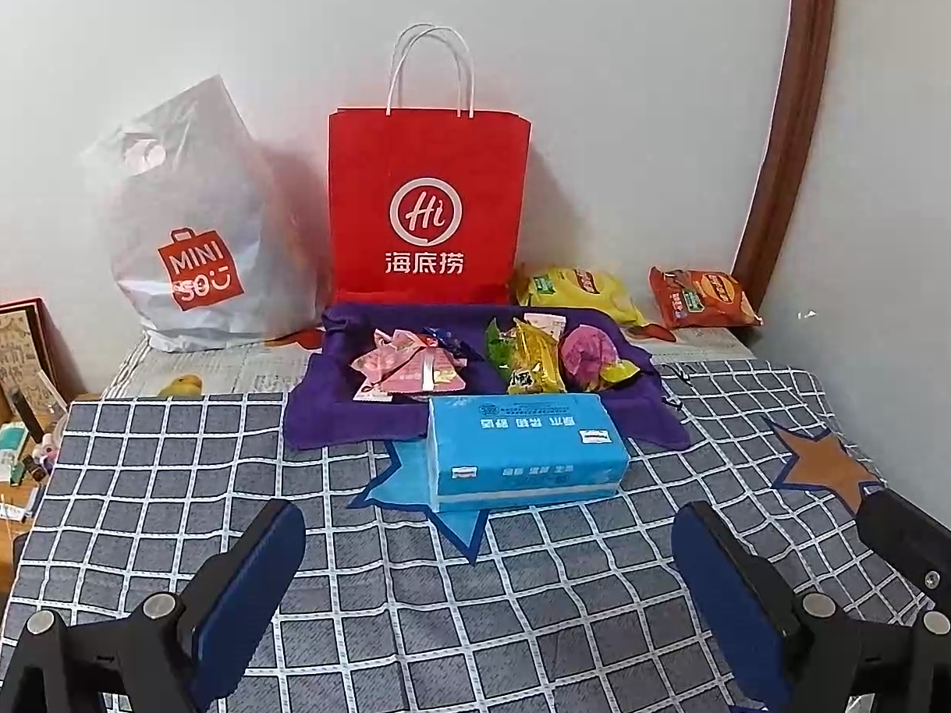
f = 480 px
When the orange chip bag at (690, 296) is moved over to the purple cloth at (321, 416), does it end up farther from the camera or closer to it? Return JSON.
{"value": "closer"}
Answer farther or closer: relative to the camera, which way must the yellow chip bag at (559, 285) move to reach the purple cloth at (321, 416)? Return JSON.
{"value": "closer"}
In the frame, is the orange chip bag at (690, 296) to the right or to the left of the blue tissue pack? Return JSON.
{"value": "right"}
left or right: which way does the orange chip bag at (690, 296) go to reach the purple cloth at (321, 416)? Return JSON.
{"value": "left"}
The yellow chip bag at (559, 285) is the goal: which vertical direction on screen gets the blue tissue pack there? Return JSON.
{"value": "up"}
